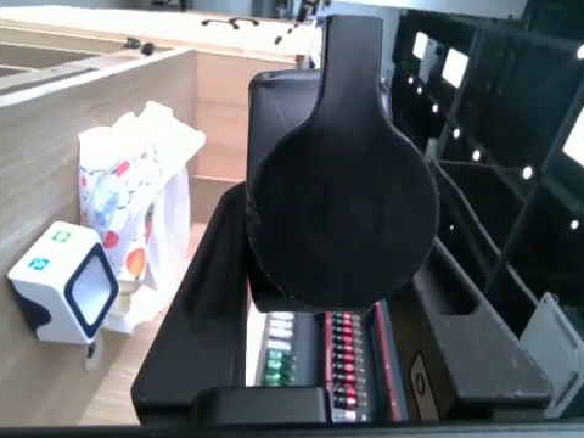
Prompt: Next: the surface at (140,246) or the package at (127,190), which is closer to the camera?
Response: The package at (127,190).

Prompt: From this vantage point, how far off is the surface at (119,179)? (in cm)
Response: 49.7 cm.

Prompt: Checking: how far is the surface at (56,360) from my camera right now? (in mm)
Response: 501 mm.

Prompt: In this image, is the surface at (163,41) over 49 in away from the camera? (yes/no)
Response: No.

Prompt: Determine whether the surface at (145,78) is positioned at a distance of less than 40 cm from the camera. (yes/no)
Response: No.

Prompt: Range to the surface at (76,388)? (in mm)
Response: 559 mm.

